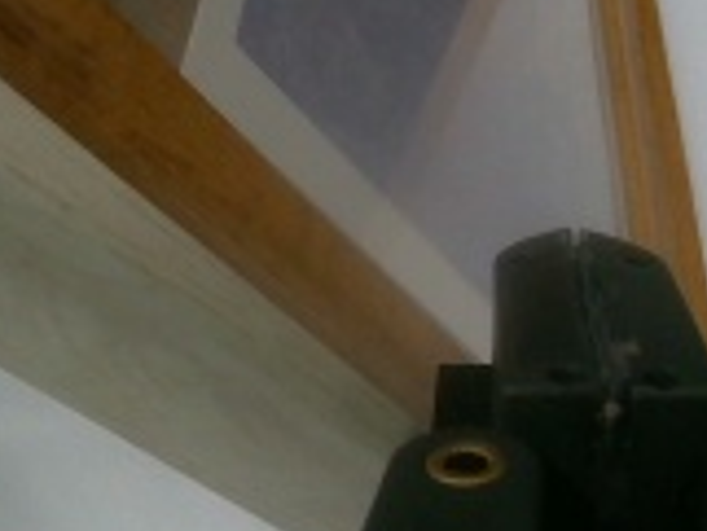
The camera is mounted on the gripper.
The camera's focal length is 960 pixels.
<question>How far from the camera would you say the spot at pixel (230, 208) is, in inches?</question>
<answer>3.4 in.</answer>
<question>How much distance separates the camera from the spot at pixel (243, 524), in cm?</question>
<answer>23.0 cm.</answer>
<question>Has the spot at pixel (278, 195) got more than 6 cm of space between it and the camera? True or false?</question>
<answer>True.</answer>
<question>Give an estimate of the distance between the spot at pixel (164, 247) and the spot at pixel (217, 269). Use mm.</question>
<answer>5 mm.</answer>
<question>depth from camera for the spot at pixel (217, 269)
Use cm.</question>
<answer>8.4 cm.</answer>
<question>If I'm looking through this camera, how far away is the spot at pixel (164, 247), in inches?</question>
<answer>3.3 in.</answer>
